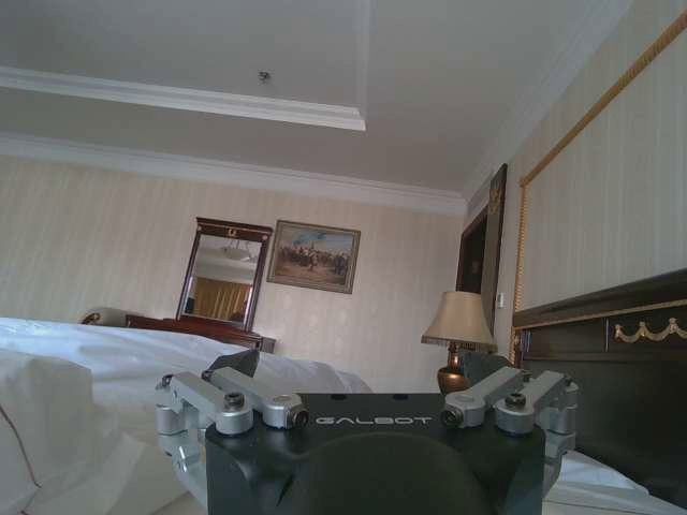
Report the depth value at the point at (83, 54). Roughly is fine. The depth is 2.8 m.
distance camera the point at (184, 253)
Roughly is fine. The point at (184, 253) sits about 3.8 m away.
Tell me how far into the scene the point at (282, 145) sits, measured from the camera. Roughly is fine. Estimated at 3.4 m.
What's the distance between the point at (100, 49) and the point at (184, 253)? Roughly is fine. Estimated: 1.7 m.
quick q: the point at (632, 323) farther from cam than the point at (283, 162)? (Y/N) N
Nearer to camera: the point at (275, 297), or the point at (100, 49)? The point at (100, 49) is nearer the lens.
